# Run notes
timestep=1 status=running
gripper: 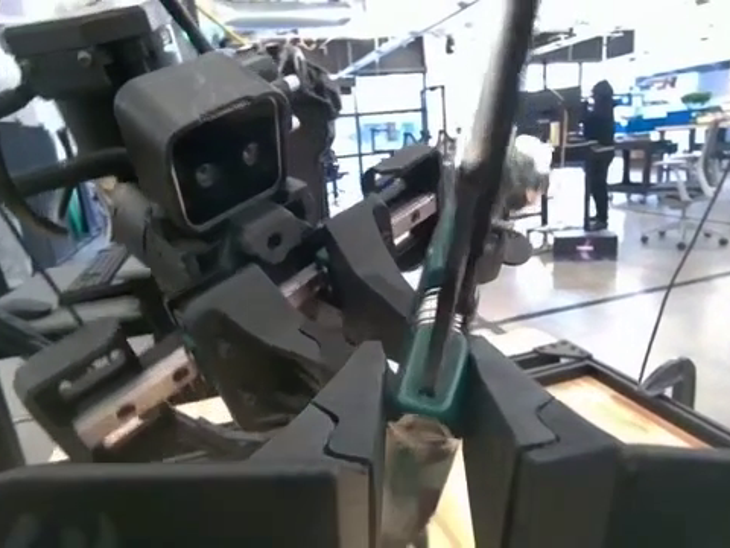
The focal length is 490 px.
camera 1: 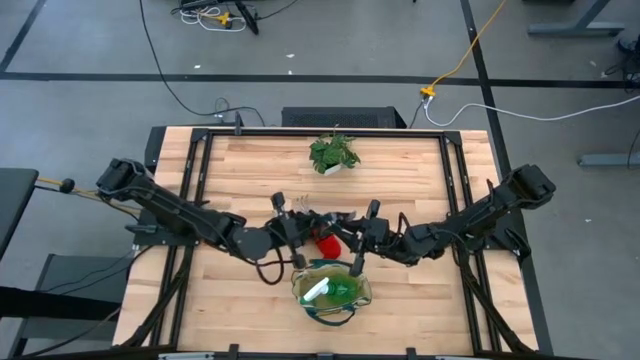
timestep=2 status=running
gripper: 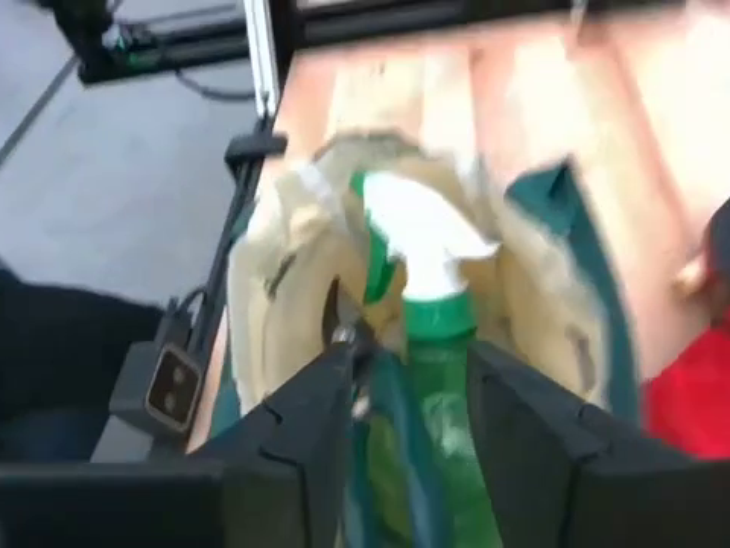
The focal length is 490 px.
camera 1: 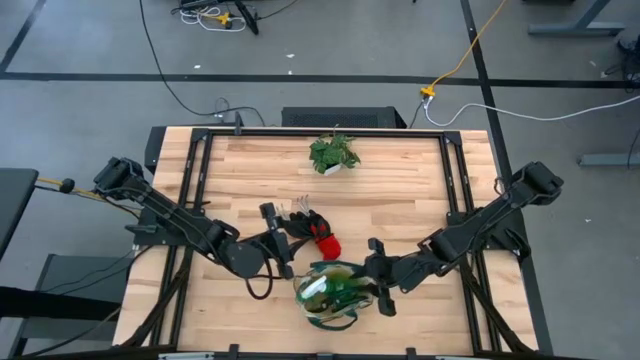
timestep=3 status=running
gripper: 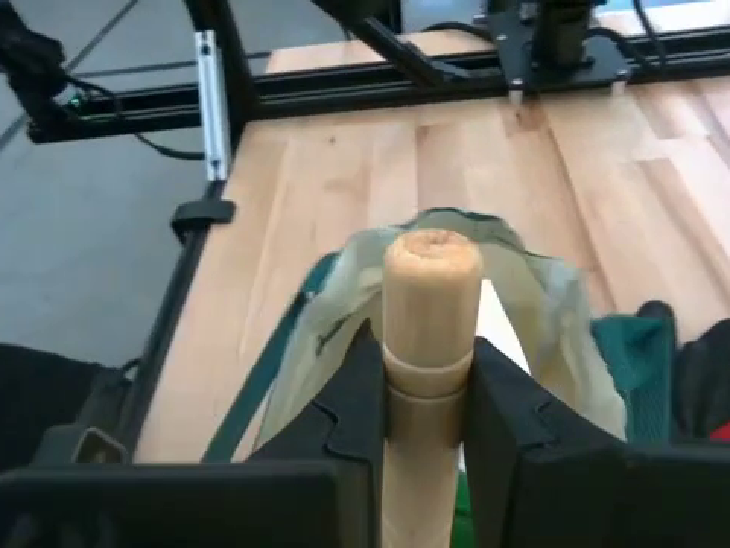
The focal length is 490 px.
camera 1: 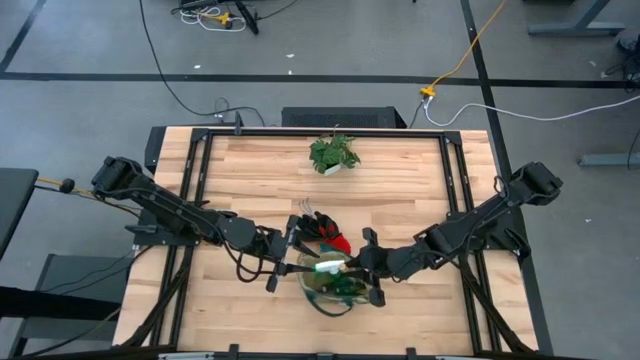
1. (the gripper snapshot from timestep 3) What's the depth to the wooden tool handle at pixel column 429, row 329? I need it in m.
0.08m.
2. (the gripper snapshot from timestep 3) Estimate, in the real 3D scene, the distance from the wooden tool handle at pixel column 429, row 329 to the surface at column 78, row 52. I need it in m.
3.59m.
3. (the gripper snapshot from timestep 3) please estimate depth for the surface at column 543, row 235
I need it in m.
0.41m.
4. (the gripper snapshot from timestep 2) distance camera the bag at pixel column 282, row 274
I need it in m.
0.21m.
